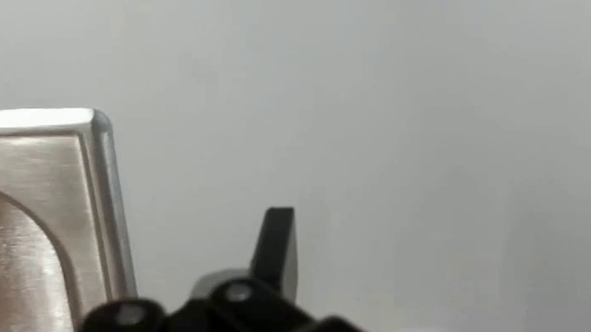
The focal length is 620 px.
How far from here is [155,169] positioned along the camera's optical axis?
291mm

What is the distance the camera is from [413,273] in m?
0.295

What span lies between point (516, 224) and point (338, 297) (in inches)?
3.66

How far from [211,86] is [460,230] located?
0.132m

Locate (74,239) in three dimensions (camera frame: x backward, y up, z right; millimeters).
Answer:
(-307, -35, -106)

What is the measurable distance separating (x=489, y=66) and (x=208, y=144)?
0.129 m

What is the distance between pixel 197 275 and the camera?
0.307m

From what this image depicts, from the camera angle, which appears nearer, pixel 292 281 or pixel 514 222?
pixel 292 281

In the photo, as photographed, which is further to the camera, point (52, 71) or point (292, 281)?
point (52, 71)

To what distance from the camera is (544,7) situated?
0.248 meters

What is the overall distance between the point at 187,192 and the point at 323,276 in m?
0.076

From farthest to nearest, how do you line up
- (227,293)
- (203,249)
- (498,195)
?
(203,249) > (498,195) > (227,293)

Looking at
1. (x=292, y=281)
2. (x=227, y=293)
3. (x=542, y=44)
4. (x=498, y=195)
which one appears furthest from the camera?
(x=498, y=195)

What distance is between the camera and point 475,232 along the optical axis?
284 millimetres

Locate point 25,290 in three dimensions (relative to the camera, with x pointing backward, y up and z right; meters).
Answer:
(-0.406, -0.079, -0.170)

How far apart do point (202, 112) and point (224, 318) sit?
17.9 centimetres

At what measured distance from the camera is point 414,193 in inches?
11.06

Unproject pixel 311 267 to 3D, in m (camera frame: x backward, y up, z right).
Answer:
(-0.299, -0.049, 0.008)

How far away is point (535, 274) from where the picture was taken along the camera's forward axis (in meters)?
0.288

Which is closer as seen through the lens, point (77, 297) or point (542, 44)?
point (542, 44)

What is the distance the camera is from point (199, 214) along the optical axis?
0.971 feet

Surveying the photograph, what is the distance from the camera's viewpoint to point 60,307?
0.399 metres
